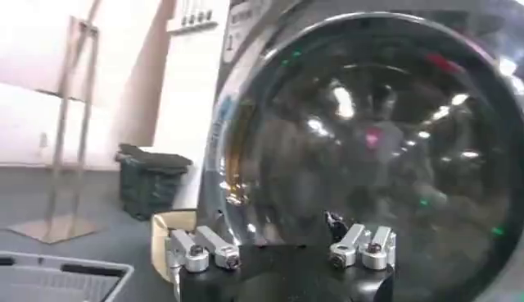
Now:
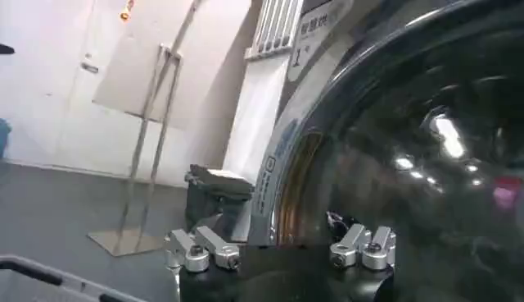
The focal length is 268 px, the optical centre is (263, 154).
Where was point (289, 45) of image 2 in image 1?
[213, 20]
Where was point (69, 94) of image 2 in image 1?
out of view
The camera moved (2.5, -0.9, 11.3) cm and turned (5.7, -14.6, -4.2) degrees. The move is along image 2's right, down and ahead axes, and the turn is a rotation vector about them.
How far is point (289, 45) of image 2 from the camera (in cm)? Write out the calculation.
Same point in image 1: (213, 20)
Lens distortion: small
With the camera's turn undone = (213, 20) rotated by (-5.7, 14.6, 4.2) degrees = (291, 52)
Shift in y = 52 − 45 = 7 px, too small to triangulate
Depth by eye ≈ 173.7 cm
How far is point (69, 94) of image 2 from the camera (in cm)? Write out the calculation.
Same point in image 1: out of view, so can't triangulate
Depth by eye ≈ 241.1 cm
